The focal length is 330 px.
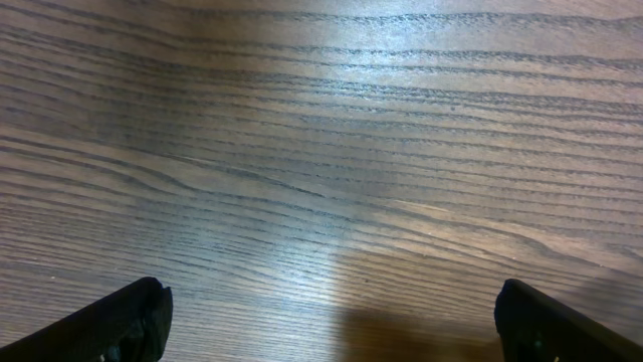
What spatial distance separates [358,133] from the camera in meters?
0.150

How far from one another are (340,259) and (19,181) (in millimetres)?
155

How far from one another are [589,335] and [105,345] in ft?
0.324

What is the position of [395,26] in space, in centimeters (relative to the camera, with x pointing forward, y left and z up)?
(13.3, -3.0, 6.4)

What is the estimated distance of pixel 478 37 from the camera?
0.137 metres

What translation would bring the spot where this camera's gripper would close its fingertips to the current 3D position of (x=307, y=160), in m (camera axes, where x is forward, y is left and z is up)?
(0.058, 0.006, 0.044)

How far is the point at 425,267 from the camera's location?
0.607ft

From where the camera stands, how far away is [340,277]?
7.19 inches

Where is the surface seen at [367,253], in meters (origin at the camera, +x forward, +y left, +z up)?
(0.178, -0.024, -0.039)

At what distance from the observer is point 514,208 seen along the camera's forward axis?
17.4 centimetres

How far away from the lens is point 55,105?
13.4 centimetres

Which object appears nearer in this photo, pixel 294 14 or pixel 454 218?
pixel 294 14

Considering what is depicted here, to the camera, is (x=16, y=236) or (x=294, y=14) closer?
(x=294, y=14)

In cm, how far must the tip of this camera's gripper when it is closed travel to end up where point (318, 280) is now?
8.9

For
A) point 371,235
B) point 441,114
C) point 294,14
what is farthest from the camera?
point 371,235

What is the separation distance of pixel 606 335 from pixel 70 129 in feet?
0.612

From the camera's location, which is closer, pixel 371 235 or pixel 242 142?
pixel 242 142

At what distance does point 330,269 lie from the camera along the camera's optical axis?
0.180 meters

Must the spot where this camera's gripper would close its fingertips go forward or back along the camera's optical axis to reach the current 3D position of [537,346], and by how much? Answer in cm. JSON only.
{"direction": "back", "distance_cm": 1.8}

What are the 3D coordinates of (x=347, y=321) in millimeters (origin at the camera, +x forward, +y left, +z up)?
(197, -15, -84)

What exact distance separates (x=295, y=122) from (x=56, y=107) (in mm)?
99

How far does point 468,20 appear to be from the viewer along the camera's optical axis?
0.440 feet

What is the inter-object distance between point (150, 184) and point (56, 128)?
0.141 feet

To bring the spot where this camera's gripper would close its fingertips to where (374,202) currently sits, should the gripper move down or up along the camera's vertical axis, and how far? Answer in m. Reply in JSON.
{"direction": "up", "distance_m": 0.023}

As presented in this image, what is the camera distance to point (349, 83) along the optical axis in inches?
5.54

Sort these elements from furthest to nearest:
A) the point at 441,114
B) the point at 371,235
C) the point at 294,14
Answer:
the point at 371,235, the point at 441,114, the point at 294,14

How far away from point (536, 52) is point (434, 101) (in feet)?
0.157
